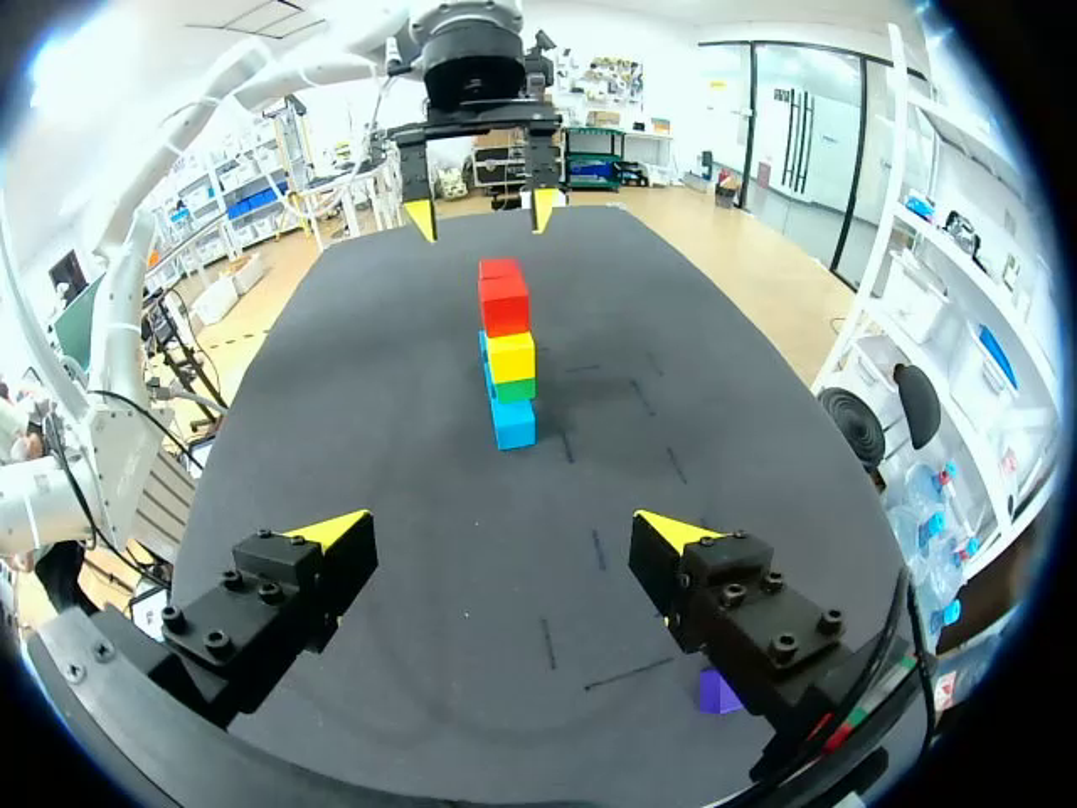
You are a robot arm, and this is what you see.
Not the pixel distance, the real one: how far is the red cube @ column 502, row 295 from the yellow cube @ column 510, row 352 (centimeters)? 3.8 centimeters
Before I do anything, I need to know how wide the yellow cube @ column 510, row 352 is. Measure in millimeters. 29 millimeters
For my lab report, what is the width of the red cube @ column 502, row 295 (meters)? 0.030 meters
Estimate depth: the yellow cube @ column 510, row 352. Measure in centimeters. 23.4 centimeters
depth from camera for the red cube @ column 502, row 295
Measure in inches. 8.7 inches
